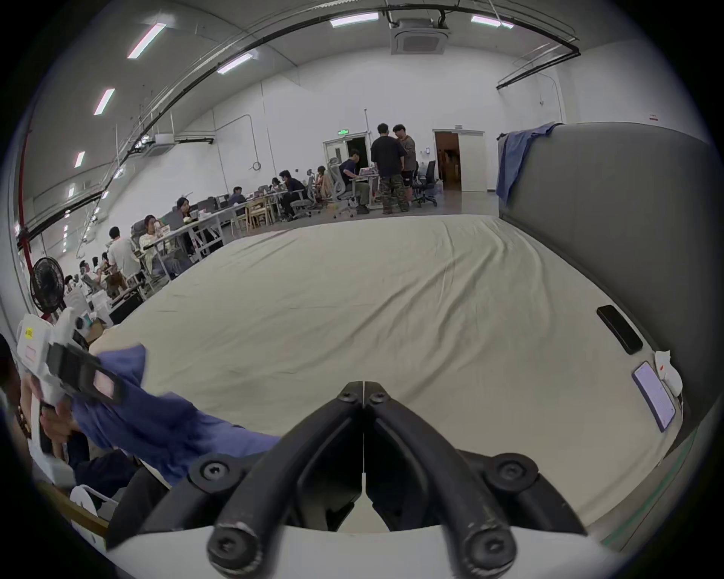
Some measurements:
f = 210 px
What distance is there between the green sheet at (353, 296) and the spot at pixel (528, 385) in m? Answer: approx. 0.44 m
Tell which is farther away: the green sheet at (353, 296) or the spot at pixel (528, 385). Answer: the green sheet at (353, 296)
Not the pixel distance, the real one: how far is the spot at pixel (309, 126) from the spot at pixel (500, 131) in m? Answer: approx. 6.31 m
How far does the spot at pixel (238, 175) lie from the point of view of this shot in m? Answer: approx. 6.74 m
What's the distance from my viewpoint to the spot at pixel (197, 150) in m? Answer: approx. 6.13 m
